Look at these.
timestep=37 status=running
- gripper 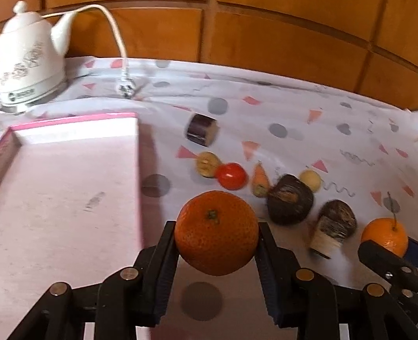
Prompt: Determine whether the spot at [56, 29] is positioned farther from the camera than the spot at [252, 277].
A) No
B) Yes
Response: B

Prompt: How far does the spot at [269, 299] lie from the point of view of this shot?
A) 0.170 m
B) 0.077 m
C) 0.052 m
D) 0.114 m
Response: B

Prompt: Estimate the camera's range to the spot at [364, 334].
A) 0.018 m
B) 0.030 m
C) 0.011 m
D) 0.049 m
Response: D

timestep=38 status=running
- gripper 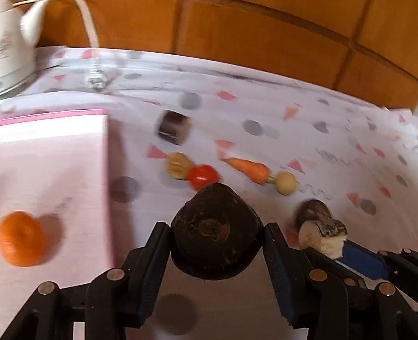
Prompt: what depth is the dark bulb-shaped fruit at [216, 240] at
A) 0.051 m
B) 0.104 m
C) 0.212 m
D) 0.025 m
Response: B

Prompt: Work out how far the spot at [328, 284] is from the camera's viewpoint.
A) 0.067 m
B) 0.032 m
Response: A

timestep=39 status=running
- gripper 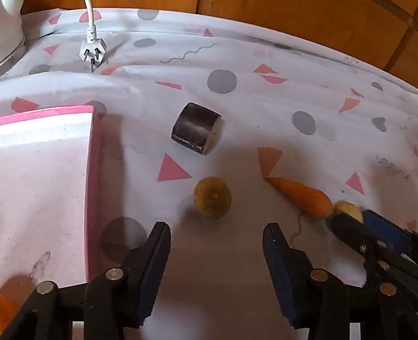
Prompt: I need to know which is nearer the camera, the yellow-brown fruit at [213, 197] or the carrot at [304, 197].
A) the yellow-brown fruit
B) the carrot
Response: A

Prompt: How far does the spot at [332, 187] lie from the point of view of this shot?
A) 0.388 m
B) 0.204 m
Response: B

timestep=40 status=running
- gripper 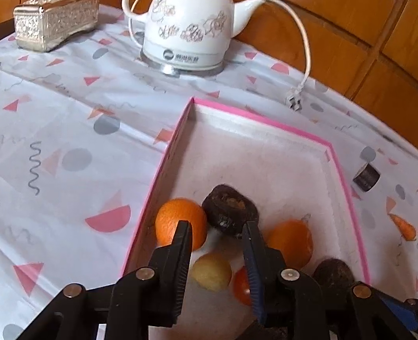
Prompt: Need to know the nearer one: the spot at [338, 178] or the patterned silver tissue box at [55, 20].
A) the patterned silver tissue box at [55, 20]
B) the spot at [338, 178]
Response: B

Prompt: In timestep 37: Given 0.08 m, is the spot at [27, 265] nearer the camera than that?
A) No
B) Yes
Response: A

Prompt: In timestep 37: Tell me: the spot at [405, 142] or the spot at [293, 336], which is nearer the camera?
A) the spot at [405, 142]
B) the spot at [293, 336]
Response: B

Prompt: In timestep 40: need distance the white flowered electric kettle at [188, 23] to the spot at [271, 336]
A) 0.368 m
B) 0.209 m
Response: A

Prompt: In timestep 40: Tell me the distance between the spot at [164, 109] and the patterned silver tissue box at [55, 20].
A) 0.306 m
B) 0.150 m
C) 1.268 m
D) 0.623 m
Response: A

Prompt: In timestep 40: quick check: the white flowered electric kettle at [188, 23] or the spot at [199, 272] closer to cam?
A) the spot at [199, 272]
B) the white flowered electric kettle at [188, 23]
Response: A

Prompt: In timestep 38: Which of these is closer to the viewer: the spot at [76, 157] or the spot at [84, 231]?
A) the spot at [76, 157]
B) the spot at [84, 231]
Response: B

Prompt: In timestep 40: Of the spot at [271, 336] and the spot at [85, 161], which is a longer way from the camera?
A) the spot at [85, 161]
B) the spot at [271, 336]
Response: A

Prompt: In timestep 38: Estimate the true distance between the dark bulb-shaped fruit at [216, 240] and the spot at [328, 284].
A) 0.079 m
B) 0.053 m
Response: B

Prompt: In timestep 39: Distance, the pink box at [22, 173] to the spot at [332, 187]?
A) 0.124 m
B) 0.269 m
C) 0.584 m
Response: B

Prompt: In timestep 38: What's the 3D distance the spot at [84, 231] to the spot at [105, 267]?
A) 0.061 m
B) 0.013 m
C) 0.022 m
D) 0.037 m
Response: D

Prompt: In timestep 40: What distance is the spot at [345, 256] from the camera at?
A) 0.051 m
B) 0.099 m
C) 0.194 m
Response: C

